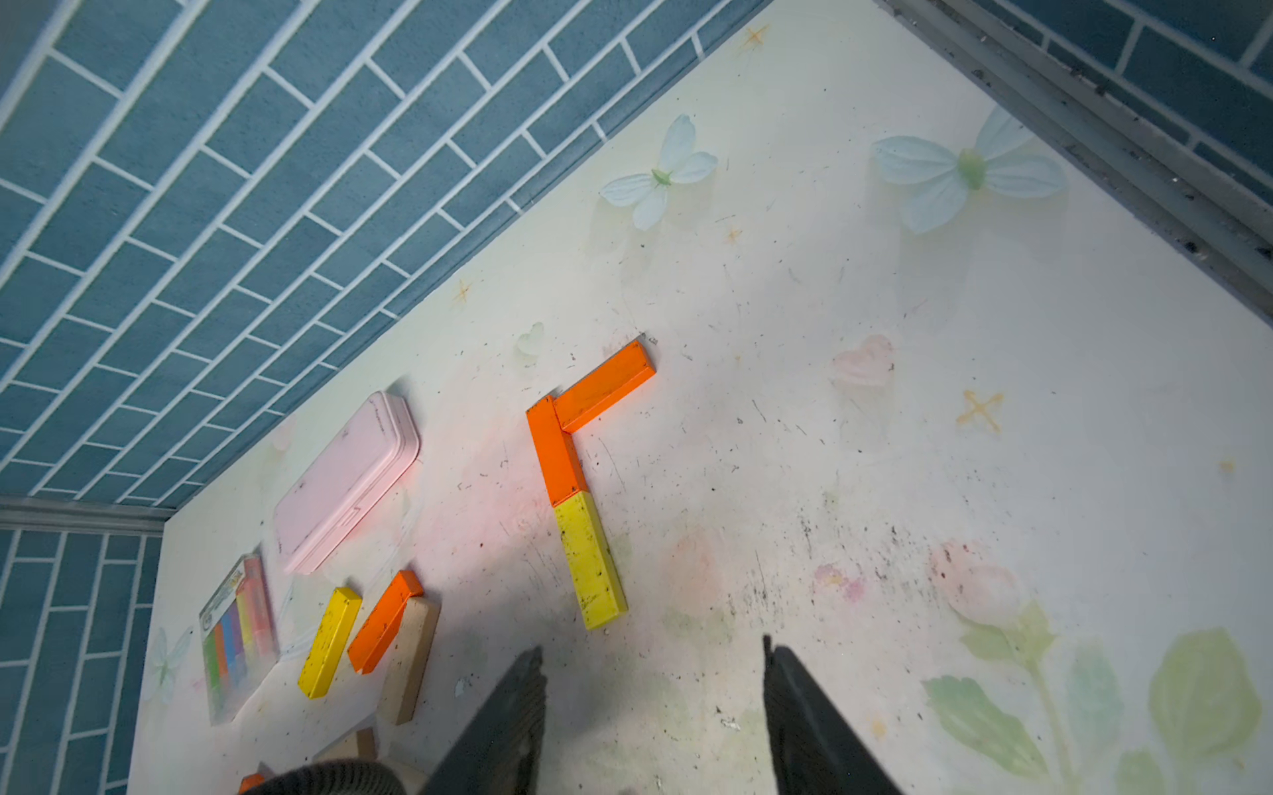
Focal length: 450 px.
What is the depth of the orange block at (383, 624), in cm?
39.7
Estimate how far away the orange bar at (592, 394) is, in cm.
37.2
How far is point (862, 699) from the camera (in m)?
0.24
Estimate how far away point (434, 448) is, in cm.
46.7
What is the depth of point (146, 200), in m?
0.40
